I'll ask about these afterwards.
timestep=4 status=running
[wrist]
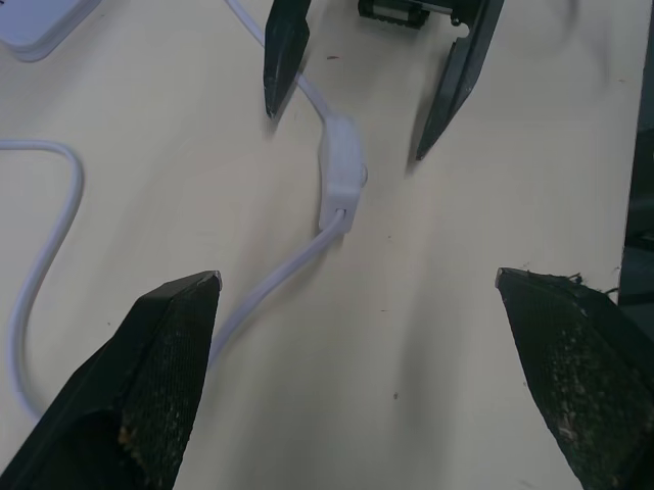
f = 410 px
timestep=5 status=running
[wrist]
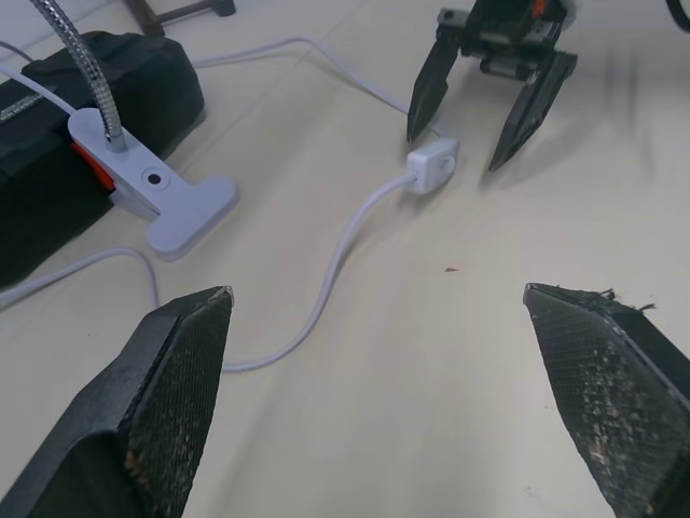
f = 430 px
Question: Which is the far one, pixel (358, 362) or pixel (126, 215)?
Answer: pixel (126, 215)

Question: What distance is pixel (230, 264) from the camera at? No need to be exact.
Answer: 11 inches

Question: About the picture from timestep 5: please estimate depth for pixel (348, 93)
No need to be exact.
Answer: 15 inches

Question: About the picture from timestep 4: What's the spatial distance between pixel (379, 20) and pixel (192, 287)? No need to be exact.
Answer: 9 inches

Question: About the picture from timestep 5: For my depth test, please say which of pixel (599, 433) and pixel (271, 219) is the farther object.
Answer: pixel (271, 219)

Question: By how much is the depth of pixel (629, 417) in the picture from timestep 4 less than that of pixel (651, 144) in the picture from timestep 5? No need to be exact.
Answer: 9 inches

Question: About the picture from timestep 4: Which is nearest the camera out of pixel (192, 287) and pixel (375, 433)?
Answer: pixel (192, 287)

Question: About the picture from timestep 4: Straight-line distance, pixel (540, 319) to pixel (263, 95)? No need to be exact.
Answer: 7 inches

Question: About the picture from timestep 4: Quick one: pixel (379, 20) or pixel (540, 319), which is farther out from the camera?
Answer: pixel (379, 20)

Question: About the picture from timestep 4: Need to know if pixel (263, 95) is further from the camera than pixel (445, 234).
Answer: yes

